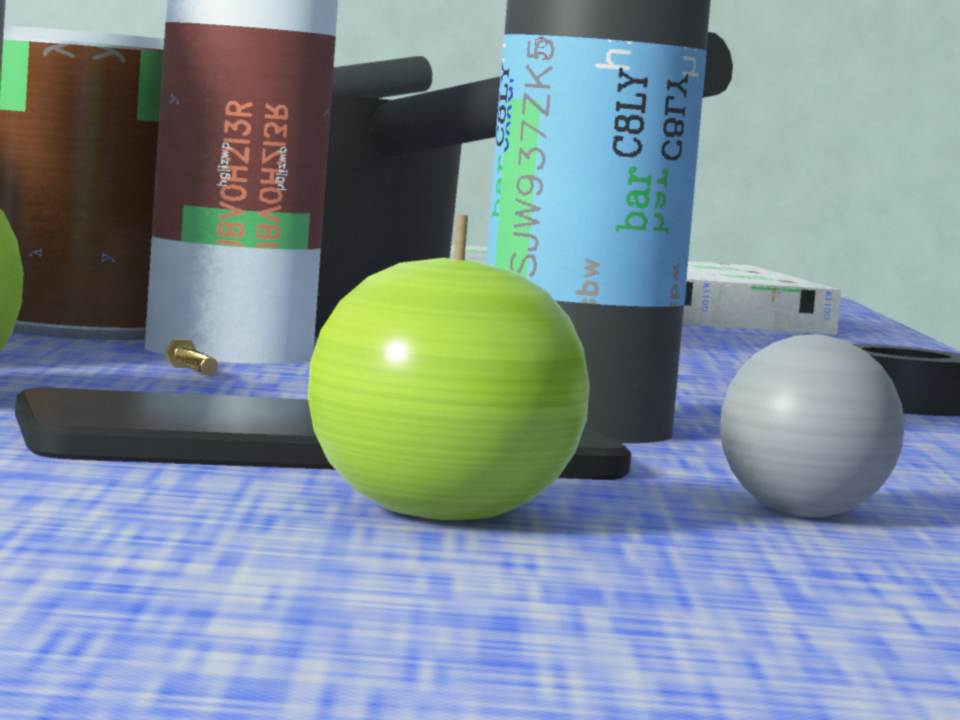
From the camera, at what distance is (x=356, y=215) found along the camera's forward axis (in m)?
0.902

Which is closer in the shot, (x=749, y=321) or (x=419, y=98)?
(x=419, y=98)

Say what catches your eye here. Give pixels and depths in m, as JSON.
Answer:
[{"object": "bolt", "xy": [189, 357], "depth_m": 0.748}, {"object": "ball", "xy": [812, 426], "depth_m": 0.535}]

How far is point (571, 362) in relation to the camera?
1.645ft

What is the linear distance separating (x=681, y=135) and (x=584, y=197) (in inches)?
1.38

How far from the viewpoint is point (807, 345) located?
54.7 cm

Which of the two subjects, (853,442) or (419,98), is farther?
(419,98)

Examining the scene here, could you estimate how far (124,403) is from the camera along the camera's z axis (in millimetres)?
605

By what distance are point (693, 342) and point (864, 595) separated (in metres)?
0.548

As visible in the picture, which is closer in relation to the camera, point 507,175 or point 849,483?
point 849,483

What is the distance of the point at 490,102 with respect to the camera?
0.848 m

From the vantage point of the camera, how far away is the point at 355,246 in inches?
35.59

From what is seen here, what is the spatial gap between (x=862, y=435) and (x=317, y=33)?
323 millimetres

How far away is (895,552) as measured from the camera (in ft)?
1.703

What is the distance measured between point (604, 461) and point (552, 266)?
0.286 feet

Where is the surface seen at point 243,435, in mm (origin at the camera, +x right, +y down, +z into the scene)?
(-58, 19, 567)

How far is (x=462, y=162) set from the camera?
4147mm

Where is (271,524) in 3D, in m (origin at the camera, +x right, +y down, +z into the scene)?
(-0.045, 0.035, 0.493)
